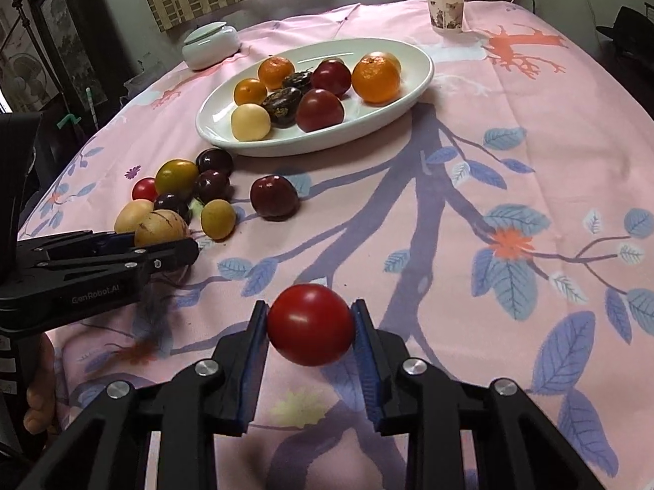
[INFO] the dark purple fruit @ <272, 195> grasp width: 3.1 centimetres
[INFO] 3D dist the white plate @ <420, 66> to the dark purple fruit @ <272, 195>: 21.3 centimetres
[INFO] depth of the white plate: 27.0 centimetres
